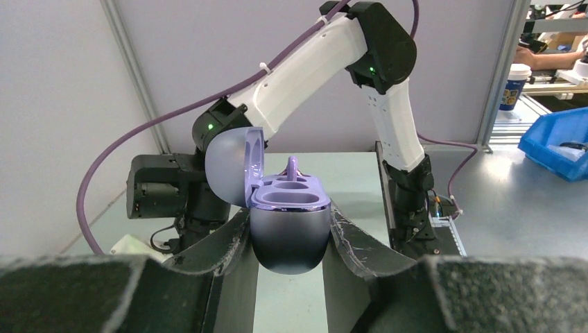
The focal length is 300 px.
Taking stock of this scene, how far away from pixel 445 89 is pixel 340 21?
580 mm

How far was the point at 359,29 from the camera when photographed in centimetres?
36.1

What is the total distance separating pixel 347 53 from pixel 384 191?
444mm

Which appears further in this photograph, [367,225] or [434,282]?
[367,225]

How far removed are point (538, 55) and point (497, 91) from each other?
25.14 inches

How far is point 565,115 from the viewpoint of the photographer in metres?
0.750

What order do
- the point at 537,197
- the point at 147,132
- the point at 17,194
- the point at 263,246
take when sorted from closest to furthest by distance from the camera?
the point at 263,246 < the point at 17,194 < the point at 537,197 < the point at 147,132

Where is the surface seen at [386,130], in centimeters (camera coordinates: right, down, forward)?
(15.2, -6.2, 50.2)

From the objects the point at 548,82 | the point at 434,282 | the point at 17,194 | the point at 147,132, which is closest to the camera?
the point at 434,282

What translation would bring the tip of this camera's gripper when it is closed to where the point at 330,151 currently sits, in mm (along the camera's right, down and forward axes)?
(112, -68, 815)

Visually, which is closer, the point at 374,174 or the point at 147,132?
the point at 374,174

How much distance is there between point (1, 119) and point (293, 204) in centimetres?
72.6

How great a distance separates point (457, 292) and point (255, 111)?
321mm

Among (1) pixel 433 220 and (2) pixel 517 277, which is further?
(1) pixel 433 220

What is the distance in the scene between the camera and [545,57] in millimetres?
1173

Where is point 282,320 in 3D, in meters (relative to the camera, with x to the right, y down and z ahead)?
(-0.021, 0.233, 0.451)

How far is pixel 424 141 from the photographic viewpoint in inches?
35.64

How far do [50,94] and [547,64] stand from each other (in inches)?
65.21

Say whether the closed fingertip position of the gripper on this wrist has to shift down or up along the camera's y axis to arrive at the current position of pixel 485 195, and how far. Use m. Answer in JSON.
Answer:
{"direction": "down", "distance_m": 0.048}

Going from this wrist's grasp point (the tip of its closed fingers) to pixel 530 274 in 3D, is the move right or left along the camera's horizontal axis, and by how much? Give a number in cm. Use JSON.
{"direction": "right", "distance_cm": 2.9}

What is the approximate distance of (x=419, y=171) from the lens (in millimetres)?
560

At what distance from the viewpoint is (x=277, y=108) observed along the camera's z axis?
353 mm

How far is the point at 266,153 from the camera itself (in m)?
0.998

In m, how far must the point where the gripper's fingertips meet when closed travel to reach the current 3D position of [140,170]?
0.230

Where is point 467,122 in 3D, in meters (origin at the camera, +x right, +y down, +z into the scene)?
(0.492, -0.127, 0.853)

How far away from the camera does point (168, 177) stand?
327 millimetres

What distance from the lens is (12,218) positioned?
576 mm
